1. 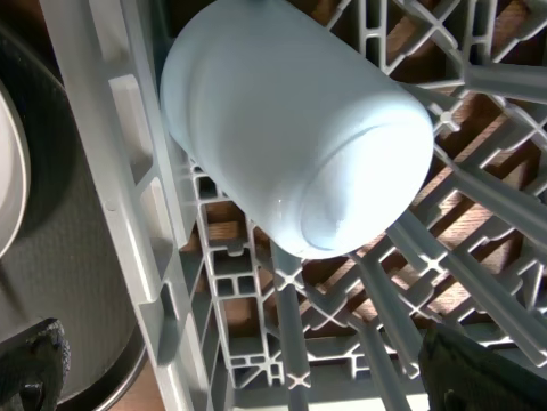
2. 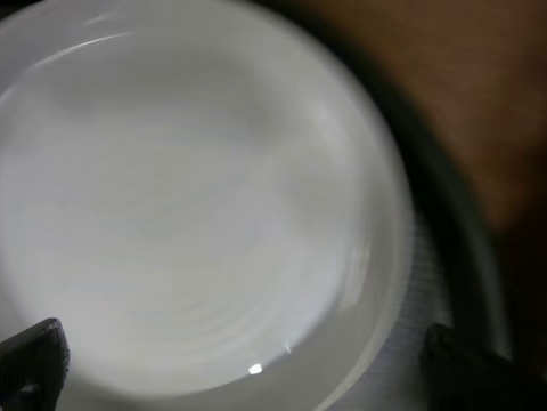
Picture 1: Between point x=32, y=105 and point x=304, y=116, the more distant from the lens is point x=32, y=105.
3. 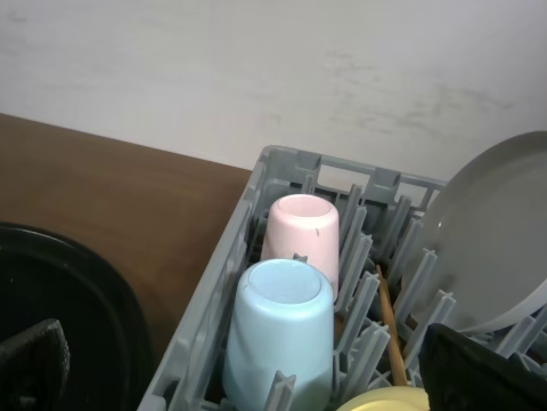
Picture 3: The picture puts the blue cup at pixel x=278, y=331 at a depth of 21.1 cm.
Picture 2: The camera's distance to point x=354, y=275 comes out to 16.8 cm.
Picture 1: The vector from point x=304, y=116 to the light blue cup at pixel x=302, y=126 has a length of 0.3 cm.
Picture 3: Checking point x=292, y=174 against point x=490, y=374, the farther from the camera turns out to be point x=292, y=174.
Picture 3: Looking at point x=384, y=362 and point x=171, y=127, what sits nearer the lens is point x=384, y=362.
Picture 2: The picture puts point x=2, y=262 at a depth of 15.0 cm.
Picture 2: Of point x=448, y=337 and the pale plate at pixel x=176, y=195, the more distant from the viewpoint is the pale plate at pixel x=176, y=195.
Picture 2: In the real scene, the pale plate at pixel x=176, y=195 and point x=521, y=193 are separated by 15.5 cm, point to point.
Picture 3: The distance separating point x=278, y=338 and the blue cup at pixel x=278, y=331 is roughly 0.4 cm.
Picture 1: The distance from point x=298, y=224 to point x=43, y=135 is 17.2 cm.
